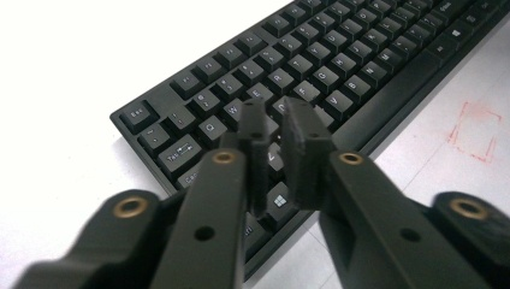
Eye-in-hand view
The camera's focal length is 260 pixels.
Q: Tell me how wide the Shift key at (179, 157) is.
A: Approximately 1.6 cm.
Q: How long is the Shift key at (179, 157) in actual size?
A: Approximately 2.4 cm.
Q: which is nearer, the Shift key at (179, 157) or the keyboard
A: The Shift key.
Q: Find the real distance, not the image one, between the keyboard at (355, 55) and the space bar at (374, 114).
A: Approximately 5.0 cm.
